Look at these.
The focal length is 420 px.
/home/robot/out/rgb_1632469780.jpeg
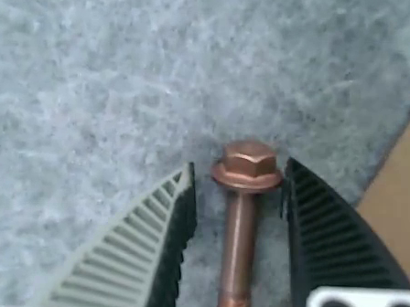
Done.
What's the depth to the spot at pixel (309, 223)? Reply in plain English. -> The range from the camera to the spot at pixel (309, 223) is 0.099m.
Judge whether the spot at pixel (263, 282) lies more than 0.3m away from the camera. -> No
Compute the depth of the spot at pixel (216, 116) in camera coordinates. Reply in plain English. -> Measured from the camera, the spot at pixel (216, 116) is 0.116m away.
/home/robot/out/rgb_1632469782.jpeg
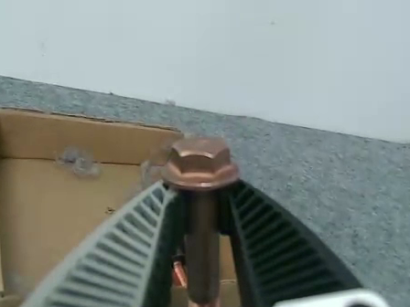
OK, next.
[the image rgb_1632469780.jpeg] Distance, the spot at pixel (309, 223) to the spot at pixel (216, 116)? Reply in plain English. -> Measured point to point, the spot at pixel (309, 223) and the spot at pixel (216, 116) are 0.039m apart.
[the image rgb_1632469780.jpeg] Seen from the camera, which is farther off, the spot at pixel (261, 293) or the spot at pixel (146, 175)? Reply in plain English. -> Between the spot at pixel (261, 293) and the spot at pixel (146, 175), the greater distance from the camera belongs to the spot at pixel (261, 293).
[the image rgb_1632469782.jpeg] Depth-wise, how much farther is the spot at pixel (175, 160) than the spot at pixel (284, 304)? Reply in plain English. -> From the viewpoint, the spot at pixel (175, 160) is farther than the spot at pixel (284, 304) by approximately 0.044m.
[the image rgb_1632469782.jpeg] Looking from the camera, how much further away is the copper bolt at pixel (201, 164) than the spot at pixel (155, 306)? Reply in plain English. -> Relative to the spot at pixel (155, 306), the copper bolt at pixel (201, 164) is further back by 0.035m.
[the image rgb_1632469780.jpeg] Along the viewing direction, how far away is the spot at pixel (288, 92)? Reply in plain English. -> Relative to the camera, the spot at pixel (288, 92) sits at a depth of 0.118m.
